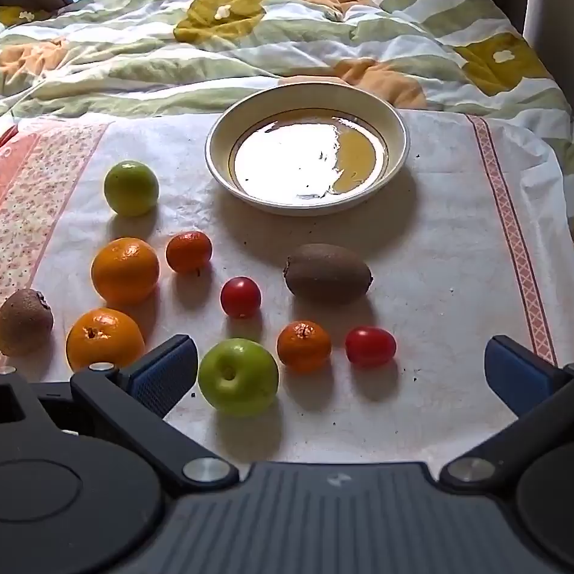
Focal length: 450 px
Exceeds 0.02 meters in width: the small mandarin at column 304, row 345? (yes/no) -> yes
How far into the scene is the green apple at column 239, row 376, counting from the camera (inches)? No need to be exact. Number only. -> 11
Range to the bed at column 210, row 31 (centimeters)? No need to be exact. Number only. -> 101
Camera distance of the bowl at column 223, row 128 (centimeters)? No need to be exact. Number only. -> 45
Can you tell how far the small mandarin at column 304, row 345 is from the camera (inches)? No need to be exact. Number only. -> 12
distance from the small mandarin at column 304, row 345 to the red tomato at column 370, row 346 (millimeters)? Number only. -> 46
